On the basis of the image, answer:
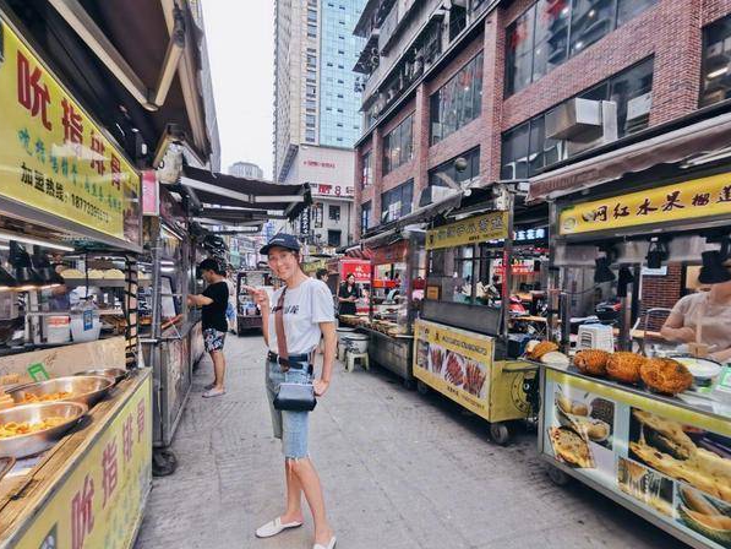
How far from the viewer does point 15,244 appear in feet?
10.7

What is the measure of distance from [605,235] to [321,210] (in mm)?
37400

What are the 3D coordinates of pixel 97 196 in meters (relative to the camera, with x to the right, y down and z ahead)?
(-1.58, -0.46, 2.13)

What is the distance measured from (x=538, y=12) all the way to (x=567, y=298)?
12.5 metres

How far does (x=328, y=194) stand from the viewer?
131 ft

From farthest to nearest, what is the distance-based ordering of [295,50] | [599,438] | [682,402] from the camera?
[295,50] > [599,438] > [682,402]

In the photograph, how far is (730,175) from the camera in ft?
8.63

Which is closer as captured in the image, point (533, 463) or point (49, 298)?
point (533, 463)

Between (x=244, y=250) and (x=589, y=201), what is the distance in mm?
67964

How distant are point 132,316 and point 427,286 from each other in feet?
15.6

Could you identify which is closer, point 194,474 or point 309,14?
point 194,474

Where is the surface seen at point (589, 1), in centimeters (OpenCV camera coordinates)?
(643, -782, 1063)

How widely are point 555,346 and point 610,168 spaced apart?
6.29 feet

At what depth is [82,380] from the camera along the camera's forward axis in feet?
8.56

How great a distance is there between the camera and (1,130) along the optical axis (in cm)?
121

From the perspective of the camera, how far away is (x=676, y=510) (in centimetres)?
257

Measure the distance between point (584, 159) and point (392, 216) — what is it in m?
19.7

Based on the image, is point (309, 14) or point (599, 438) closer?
point (599, 438)

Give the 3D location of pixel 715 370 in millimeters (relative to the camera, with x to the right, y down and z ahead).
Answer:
(2823, 776, 3007)

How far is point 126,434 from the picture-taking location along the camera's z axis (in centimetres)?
240

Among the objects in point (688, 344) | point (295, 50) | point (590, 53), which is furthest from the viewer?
point (295, 50)

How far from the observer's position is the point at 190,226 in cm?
655

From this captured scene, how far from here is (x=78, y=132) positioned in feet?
6.06
